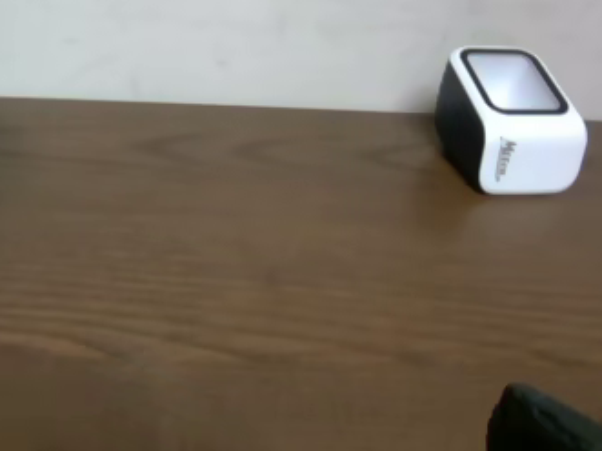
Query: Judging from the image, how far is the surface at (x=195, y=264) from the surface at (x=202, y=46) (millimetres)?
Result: Just about 277 millimeters.
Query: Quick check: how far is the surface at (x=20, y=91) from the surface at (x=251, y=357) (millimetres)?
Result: roughly 410 millimeters
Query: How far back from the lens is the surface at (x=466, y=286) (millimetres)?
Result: Estimated at 406 millimeters.
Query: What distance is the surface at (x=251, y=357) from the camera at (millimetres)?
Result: Around 326 millimeters.
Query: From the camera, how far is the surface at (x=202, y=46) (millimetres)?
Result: 571 millimeters or so.
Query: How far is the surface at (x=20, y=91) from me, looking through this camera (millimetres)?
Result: Around 565 millimeters.
